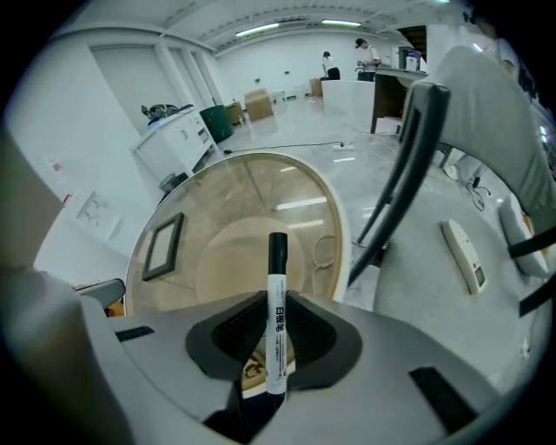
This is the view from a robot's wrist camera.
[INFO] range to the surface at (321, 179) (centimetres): 25.0
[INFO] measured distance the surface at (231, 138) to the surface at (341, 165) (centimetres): 212.5
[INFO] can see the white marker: Yes
